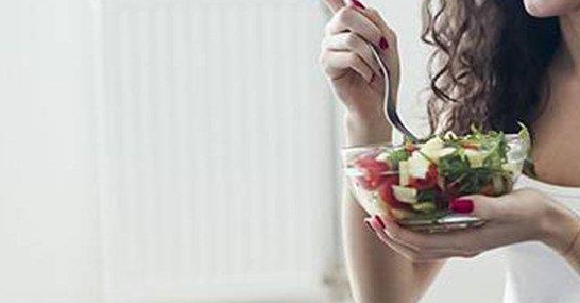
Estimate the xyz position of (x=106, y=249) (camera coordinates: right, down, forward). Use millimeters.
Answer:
(-346, 185, 2404)

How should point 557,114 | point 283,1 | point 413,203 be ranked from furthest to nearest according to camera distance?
point 283,1
point 557,114
point 413,203

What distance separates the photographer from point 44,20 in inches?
95.7

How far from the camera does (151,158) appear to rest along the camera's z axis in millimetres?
2399

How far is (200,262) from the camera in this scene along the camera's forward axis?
244 cm

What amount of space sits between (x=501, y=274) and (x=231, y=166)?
0.64 m

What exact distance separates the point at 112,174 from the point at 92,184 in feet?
0.40

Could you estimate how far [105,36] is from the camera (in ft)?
7.68

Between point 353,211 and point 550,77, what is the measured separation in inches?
8.8

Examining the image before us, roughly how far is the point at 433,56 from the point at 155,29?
1.08 meters

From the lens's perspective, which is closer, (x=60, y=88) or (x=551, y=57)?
(x=551, y=57)

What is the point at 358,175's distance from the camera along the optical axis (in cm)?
100

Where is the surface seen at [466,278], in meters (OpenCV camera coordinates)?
(0.36, 0.26, 2.65)

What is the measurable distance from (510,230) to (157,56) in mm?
1498

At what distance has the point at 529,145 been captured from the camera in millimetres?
1085

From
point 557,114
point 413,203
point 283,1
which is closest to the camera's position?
point 413,203

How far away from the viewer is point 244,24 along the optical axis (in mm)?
2390

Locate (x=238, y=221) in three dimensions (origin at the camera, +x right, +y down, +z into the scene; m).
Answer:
(-0.10, 0.13, 2.44)

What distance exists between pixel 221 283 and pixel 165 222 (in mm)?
159

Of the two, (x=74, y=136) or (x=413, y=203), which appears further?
(x=74, y=136)

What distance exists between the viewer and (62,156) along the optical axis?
2.48 m

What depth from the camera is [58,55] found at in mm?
2451

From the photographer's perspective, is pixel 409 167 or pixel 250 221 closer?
pixel 409 167
